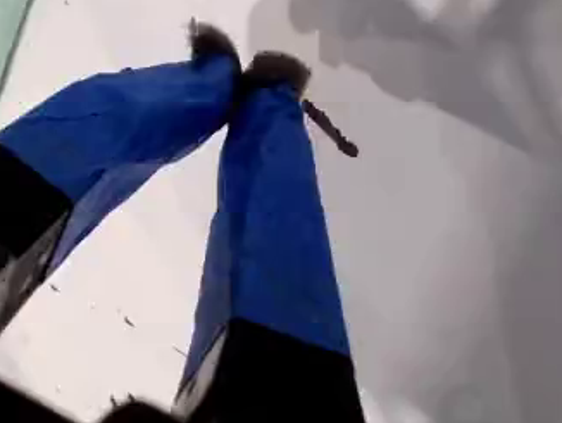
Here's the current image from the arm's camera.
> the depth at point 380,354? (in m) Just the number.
0.193
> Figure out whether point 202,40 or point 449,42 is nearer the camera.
point 449,42
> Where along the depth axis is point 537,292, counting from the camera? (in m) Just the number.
0.160
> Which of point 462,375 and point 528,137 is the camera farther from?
point 462,375
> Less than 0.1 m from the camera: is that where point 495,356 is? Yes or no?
No
